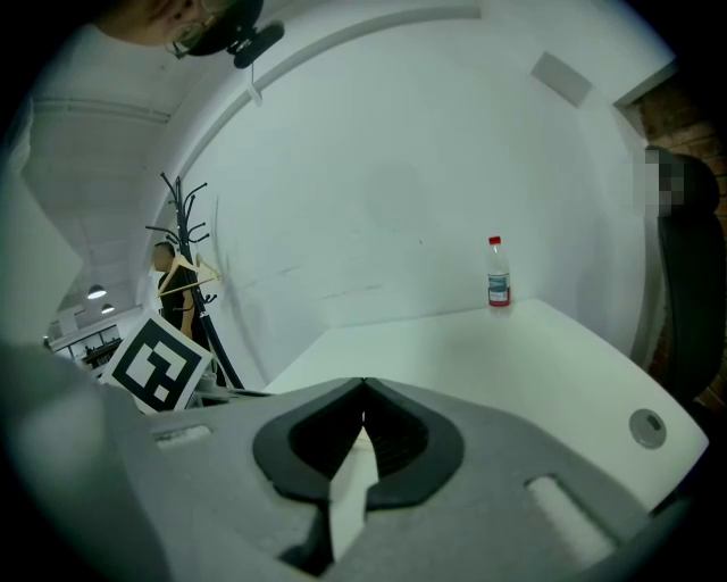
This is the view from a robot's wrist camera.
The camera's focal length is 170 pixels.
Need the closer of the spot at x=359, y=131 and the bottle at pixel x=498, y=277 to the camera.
The bottle at pixel x=498, y=277 is closer to the camera.
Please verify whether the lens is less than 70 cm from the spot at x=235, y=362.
No
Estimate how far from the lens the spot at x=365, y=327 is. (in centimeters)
Somewhere near 63.9 cm.
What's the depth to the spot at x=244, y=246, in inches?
Looks like 31.5 in.
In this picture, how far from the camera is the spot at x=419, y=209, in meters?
I'd estimate 0.515 m.
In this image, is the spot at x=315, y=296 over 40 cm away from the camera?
Yes
